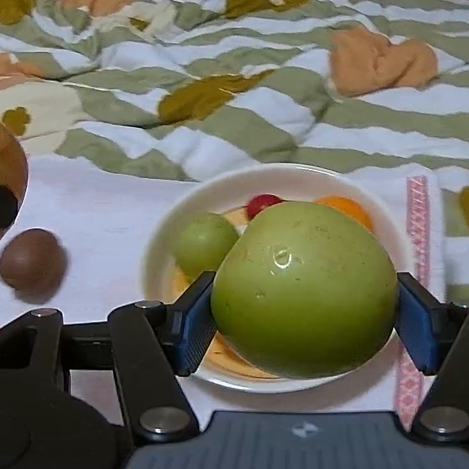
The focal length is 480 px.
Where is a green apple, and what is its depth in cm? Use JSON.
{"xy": [304, 290], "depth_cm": 10.9}
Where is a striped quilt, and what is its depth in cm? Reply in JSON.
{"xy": [198, 73], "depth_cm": 93.6}
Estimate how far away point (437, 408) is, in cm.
6.0
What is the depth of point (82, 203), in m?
0.423
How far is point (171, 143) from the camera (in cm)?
71.1
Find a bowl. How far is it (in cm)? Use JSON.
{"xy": [223, 194], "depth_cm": 39.6}
